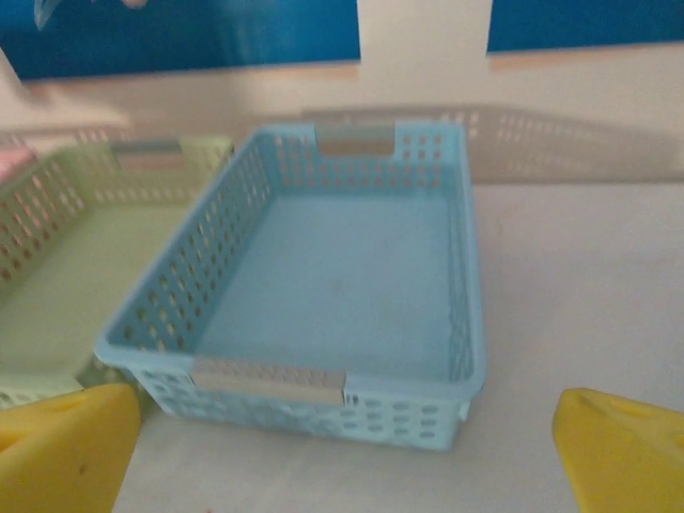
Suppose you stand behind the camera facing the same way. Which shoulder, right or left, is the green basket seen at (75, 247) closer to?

left

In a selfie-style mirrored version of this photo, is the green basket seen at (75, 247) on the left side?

no

